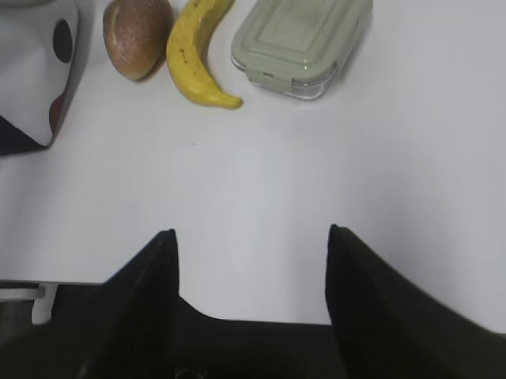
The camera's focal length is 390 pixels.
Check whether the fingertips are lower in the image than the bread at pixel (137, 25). Yes.
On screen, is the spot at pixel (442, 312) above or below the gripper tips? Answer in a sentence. The spot at pixel (442, 312) appears below the gripper tips in the photo.
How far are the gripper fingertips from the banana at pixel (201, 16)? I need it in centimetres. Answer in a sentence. The gap from the gripper tips to the banana at pixel (201, 16) is around 37.1 cm.
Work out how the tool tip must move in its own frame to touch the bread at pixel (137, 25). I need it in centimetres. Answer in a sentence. The three-part move needed to put the fingertips on the bread at pixel (137, 25) is 11.1 cm to the left, 4.7 cm up and 33.9 cm forward.
